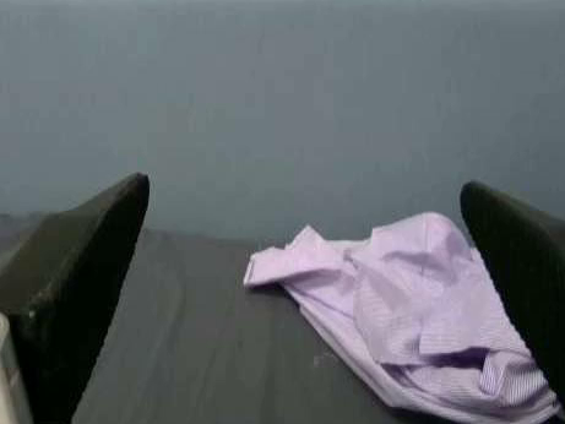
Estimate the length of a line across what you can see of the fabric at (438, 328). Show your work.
Actual size ~ 34.8 cm
Edges: (334, 241), (545, 418)
Size in pixels = sqrt((545 - 334)**2 + (418 - 241)**2) = 275 px
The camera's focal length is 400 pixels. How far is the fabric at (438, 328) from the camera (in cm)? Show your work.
Depth = focal length * actual size / size in pixels = 400 * 34.8 / 275 = 50.6 cm
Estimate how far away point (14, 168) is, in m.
0.84
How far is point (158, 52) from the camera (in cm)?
73.8
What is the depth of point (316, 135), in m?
0.73
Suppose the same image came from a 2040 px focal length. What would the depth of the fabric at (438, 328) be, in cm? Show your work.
Depth = focal length * actual size / size in pixels = 2040 * 34.8 / 275 = 258.2 cm
